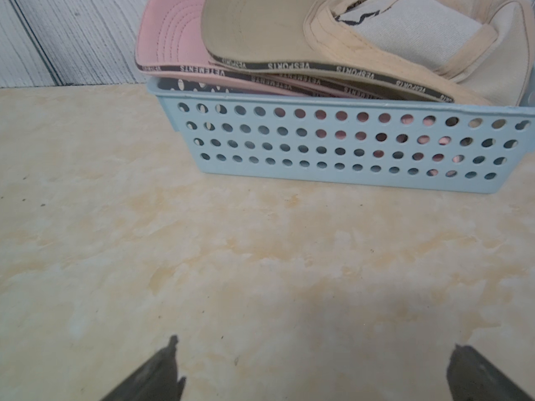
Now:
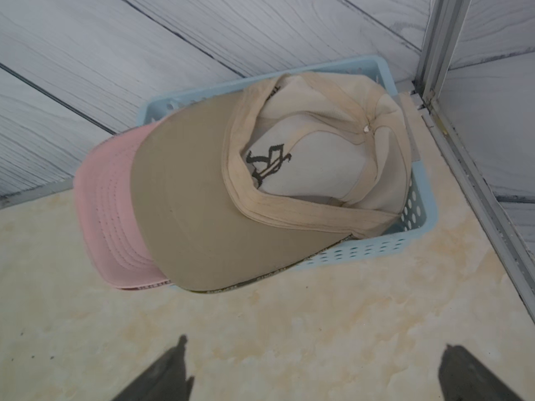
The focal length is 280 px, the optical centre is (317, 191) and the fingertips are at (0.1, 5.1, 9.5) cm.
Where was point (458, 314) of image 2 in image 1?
out of view
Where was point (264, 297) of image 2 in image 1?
[305, 203]
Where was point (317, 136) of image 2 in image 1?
out of view
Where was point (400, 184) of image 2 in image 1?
[517, 79]
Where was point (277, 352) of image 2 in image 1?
[310, 262]
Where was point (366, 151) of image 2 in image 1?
[482, 23]
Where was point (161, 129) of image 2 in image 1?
out of view
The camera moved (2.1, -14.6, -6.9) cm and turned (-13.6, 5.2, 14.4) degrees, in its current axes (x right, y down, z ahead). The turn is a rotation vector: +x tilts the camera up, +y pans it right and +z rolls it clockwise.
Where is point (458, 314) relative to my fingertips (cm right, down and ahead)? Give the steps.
In image 1: out of view, so can't triangulate
Depth by eye: about 27.2 cm
Right of the camera: about 13.7 cm
Down from the camera: about 11.1 cm
Offset = (right, down, depth) - fingertips = (13.7, 11.1, 27.2) - (0.1, 5.1, 9.5) = (13.6, 6.0, 17.7) cm
Between the fingers? no
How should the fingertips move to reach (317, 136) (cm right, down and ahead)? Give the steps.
In image 1: out of view, so can't triangulate
Depth by eye: about 25.0 cm
Right of the camera: about 0.0 cm
Down from the camera: about -4.6 cm
Offset = (right, down, depth) - fingertips = (0.0, -4.6, 25.0) - (0.1, 5.1, 9.5) = (-0.1, -9.7, 15.5) cm
Between the fingers? no
